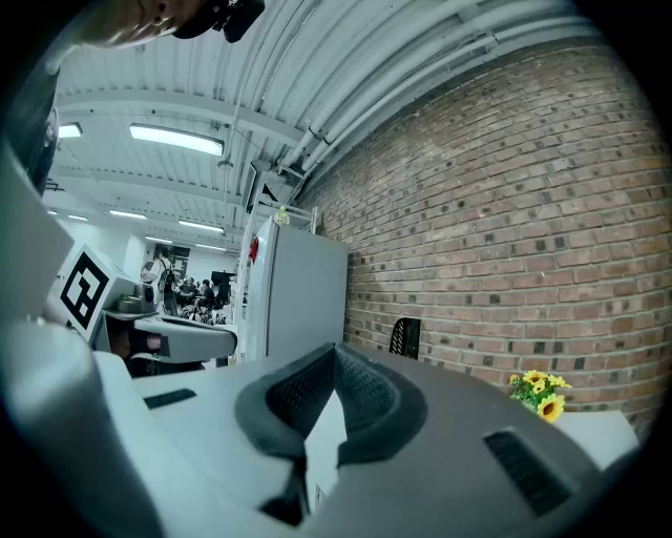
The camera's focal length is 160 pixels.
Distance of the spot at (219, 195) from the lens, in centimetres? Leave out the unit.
245.1
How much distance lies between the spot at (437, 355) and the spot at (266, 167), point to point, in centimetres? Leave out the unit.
248.1
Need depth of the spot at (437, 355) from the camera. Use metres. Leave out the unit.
0.571
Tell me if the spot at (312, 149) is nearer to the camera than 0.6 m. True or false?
False
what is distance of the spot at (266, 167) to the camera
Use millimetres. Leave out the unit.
1780
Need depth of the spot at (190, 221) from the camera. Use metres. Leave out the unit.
2.872
